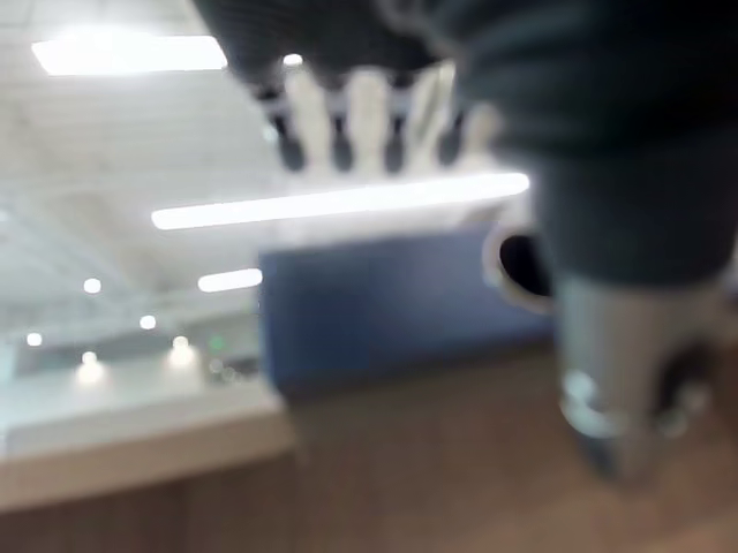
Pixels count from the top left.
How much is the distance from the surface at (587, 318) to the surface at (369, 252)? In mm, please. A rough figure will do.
46 mm
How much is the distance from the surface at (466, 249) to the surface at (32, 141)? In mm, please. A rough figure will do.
2687 mm
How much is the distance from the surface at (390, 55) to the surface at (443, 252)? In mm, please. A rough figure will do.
49 mm
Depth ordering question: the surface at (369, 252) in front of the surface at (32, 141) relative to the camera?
yes
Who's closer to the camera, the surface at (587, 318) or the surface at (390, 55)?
the surface at (587, 318)
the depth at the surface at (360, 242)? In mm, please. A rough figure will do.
85 mm
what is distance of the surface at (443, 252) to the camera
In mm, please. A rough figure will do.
88 mm
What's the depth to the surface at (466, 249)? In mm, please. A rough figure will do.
89 mm
